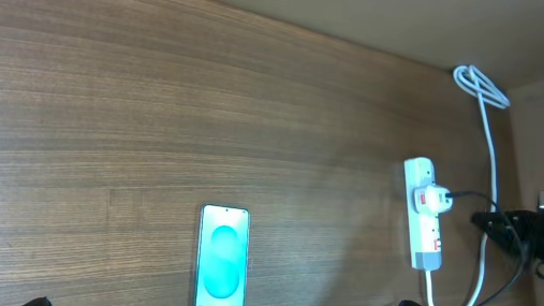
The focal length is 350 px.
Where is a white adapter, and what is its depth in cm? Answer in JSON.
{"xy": [429, 202], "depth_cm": 59.4}
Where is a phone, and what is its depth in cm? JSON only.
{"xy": [224, 221], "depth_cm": 46.3}
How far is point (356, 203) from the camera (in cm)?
58.3
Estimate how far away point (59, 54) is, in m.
0.404
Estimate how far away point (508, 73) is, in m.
0.779
